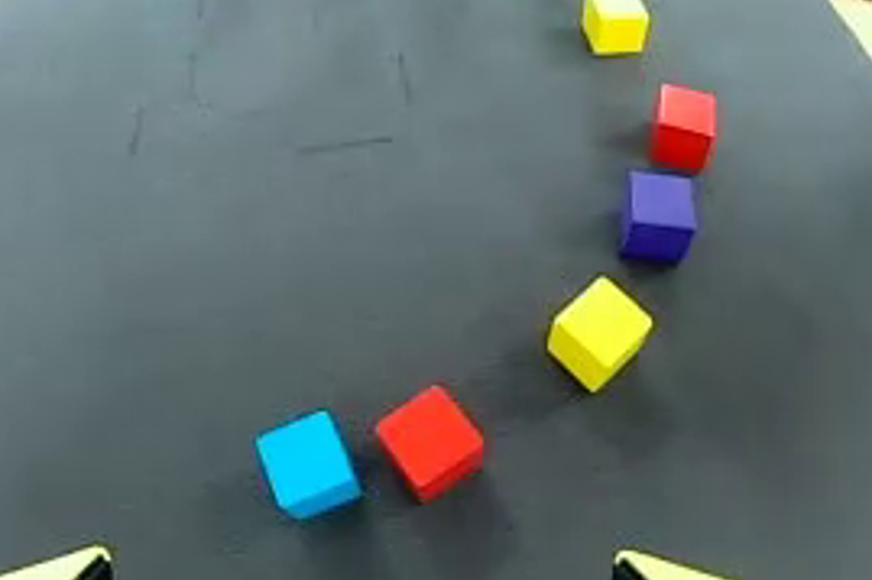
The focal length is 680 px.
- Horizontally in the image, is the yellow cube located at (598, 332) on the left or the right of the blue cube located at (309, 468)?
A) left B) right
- B
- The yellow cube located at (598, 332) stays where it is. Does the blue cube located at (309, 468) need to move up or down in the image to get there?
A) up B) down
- A
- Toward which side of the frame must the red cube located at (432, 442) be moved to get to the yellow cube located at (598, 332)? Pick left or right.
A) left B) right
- B
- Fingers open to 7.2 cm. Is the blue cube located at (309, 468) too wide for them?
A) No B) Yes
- A
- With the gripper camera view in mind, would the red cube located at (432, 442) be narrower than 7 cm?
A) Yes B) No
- A
